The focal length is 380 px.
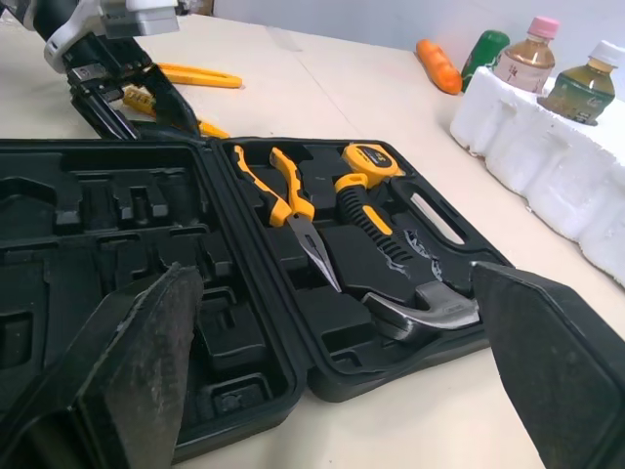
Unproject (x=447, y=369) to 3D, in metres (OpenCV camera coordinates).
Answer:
(0.084, 0.083, 0.237)

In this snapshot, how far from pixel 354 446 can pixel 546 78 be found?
48.3 cm

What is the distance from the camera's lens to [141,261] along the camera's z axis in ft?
0.708

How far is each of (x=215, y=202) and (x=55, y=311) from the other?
114 millimetres

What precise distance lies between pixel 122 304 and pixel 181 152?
9.93 inches

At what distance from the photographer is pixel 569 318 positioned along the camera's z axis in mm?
64

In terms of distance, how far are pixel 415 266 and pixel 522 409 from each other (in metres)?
0.190

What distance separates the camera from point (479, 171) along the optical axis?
474 mm

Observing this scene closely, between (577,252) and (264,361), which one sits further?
(577,252)

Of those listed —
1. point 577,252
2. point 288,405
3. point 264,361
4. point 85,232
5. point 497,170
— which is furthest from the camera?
point 497,170

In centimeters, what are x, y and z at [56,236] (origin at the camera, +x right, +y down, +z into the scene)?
(-15.3, 0.1, 22.7)

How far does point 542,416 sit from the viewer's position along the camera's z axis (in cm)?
7.0

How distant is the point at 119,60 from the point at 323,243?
220 mm

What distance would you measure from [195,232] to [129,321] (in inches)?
7.77

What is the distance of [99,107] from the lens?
289mm

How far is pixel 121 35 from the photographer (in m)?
0.277

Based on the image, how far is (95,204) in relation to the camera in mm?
251

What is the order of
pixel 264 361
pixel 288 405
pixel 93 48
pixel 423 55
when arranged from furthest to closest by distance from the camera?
pixel 423 55
pixel 93 48
pixel 264 361
pixel 288 405

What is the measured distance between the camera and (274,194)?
0.280 m

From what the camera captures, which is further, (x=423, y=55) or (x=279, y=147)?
(x=423, y=55)

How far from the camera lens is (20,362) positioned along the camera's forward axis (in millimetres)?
173

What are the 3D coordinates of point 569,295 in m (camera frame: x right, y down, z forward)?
(0.047, 0.011, 0.069)

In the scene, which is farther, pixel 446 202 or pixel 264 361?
pixel 446 202
